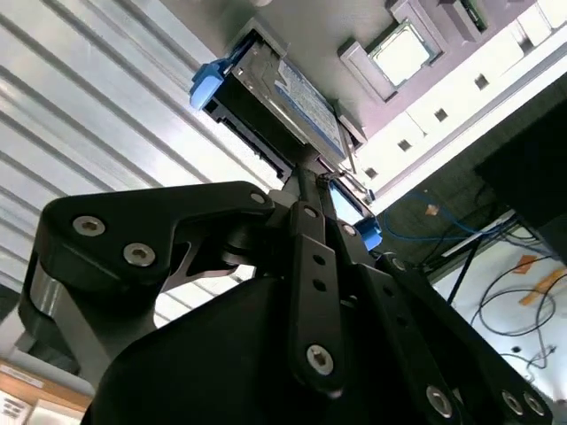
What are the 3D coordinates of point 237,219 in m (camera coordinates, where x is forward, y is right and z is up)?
(0.104, -0.013, -0.003)

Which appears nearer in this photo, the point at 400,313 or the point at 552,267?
the point at 400,313

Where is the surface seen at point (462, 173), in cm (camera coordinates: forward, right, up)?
(121.9, 62.8, 12.8)

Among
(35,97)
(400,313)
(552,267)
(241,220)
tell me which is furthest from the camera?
(552,267)

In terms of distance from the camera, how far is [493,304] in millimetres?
1377

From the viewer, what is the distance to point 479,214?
130.0cm

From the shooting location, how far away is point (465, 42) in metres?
0.267

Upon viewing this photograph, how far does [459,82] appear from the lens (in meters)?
0.293

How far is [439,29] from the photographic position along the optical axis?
26.2 cm

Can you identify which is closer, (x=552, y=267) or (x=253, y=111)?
(x=253, y=111)

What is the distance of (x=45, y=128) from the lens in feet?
1.060

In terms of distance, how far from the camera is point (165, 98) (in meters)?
0.306

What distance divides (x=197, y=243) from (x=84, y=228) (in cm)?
3.2

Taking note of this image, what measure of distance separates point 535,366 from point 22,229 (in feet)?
6.462

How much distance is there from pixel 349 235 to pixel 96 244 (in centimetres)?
8.0

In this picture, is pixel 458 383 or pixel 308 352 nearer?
pixel 308 352

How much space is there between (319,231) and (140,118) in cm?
26.5

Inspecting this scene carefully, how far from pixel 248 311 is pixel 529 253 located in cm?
146.8

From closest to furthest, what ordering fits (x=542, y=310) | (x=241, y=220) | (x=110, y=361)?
(x=110, y=361), (x=241, y=220), (x=542, y=310)

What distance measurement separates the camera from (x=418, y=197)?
127.2cm

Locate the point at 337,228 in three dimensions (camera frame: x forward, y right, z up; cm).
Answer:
(12.2, 1.9, -0.6)

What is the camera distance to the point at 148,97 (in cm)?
30.6

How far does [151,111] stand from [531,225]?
3.411 feet
